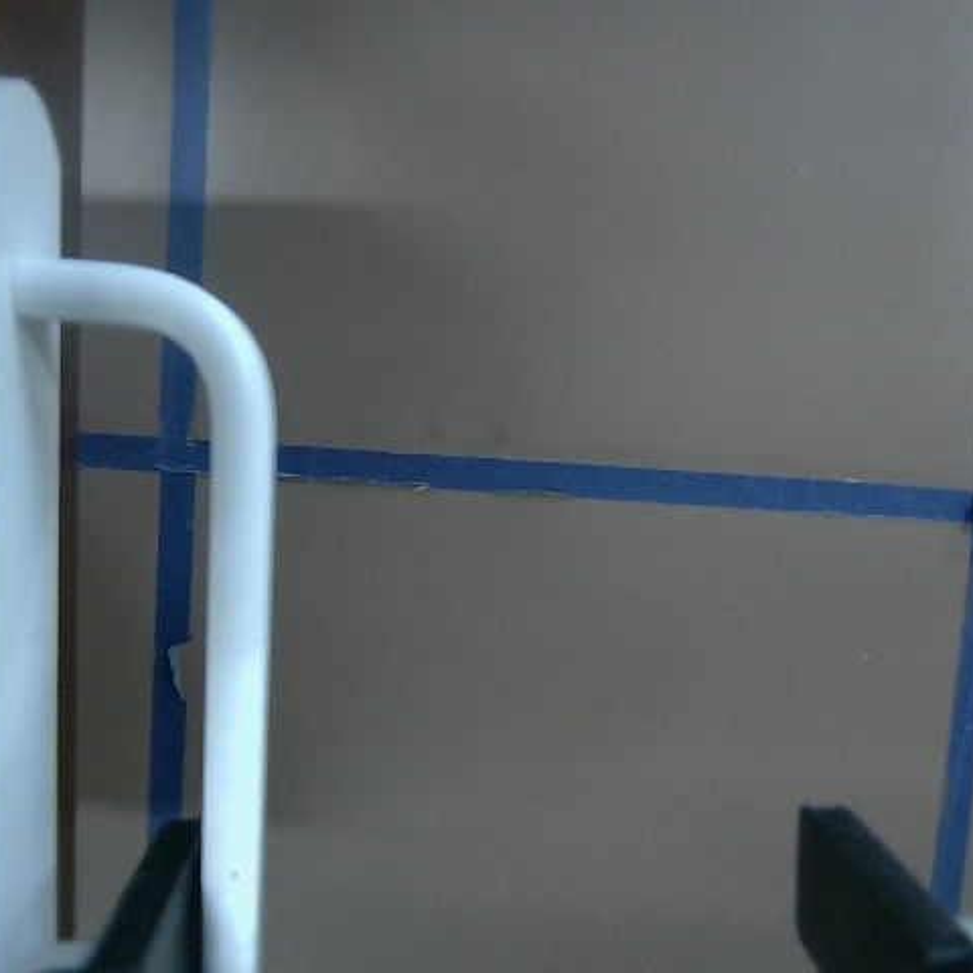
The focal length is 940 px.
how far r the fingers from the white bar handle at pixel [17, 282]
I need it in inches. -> 5in
